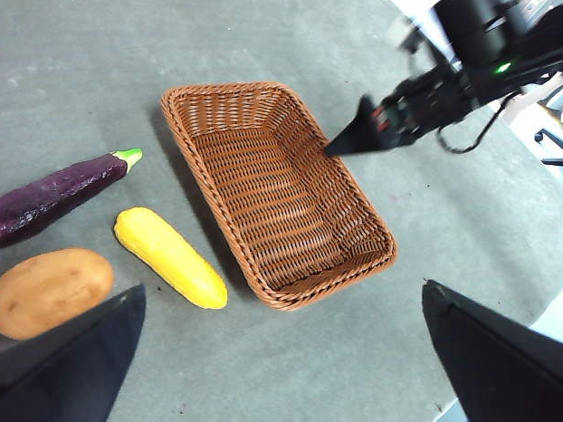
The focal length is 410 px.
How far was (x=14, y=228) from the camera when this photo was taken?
1.172 ft

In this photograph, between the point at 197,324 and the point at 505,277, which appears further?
the point at 505,277

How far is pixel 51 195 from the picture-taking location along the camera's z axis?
0.387 meters

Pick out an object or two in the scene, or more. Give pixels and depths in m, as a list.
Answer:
- basket (277,189): 0.536 m
- eggplant (52,196): 0.387 m

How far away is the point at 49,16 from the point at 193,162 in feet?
1.084

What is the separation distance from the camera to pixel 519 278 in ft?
2.080

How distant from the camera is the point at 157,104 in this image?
54.9 centimetres

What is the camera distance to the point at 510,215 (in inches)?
28.41

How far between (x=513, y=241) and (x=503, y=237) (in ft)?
0.072

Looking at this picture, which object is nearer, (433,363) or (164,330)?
(164,330)

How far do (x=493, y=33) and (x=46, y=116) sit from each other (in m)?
0.471

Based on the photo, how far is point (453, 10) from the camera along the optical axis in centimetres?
36.9

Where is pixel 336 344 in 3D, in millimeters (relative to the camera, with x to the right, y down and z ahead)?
(60, 147, 452)

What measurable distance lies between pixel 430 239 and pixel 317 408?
314mm

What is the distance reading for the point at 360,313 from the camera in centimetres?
48.7

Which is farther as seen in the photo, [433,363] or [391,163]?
[391,163]

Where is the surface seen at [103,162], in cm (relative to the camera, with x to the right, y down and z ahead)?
(-18.6, -5.1, 43.3)

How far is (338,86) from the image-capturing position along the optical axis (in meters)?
0.740
